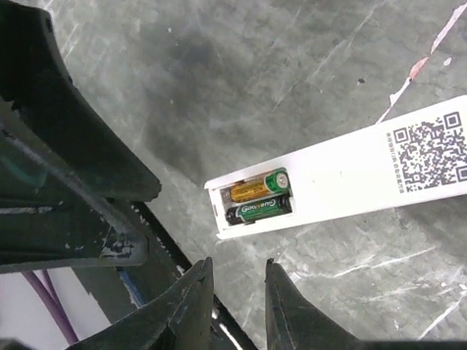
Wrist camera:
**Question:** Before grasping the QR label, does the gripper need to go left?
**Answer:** no

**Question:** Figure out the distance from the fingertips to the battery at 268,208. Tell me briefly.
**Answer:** Distance is 0.076 meters.

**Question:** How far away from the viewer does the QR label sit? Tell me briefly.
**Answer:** The depth is 0.160 meters.

